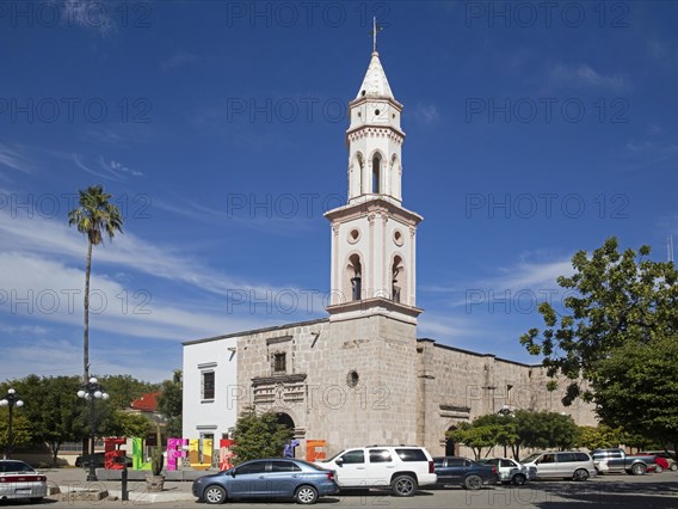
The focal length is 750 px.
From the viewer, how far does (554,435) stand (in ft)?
125

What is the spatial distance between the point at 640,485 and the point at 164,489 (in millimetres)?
18408

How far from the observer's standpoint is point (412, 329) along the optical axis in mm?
35260

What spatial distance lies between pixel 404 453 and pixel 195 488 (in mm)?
7138

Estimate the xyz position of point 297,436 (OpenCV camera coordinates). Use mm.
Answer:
(-1960, 8671, 35794)

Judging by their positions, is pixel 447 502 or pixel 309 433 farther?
pixel 309 433

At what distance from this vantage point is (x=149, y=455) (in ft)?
140

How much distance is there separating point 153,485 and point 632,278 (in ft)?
55.5

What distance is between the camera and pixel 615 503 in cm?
2154

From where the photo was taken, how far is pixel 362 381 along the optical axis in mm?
33400

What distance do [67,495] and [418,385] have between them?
17.5 m

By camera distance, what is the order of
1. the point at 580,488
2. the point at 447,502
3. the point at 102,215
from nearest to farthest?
the point at 447,502 → the point at 580,488 → the point at 102,215

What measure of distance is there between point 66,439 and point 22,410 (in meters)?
3.36

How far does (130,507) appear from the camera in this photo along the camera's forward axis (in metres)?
20.0

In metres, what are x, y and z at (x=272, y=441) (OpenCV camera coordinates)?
(-3.07, 8.67, 34.90)

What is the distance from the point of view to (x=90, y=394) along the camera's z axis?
1234 inches

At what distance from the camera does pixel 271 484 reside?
20.8 metres

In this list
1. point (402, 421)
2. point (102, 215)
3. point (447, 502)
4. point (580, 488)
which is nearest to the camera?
point (447, 502)

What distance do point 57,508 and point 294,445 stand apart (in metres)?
16.8

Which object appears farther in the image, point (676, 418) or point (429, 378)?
point (429, 378)

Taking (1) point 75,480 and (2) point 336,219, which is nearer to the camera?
(1) point 75,480

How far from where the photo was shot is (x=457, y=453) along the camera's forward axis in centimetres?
3740

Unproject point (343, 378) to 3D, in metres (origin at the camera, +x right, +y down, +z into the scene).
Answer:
(0.19, 5.65, 34.34)
